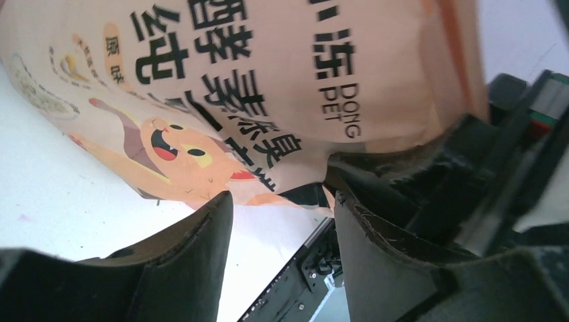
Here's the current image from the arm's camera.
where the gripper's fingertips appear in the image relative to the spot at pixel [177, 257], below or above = above
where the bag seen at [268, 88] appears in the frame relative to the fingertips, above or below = above
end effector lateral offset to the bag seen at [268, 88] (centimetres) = 0.5 left
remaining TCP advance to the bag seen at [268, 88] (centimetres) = 0.7
